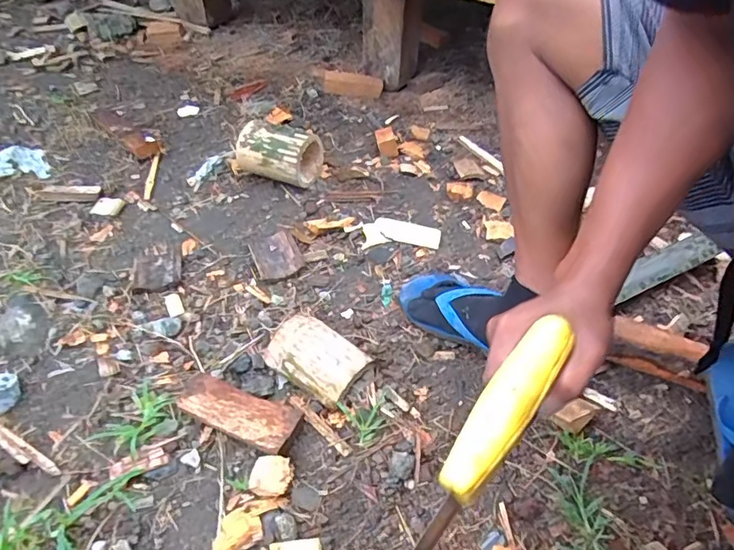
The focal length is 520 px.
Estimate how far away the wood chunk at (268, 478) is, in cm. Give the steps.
Edges: (249, 476), (293, 476)
Real span ≈ 5.0 cm
Span in pixels = 293 - 249 = 44 px
Distance from the camera = focal length · real span / span in pixels = 520 · 5.0 / 44 = 59.1 cm
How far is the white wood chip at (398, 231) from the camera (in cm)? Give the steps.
Edges: (344, 231), (440, 231)
Real span ≈ 16.3 cm
Span in pixels = 440 - 344 = 96 px
Distance from the camera = focal length · real span / span in pixels = 520 · 16.3 / 96 = 88.3 cm
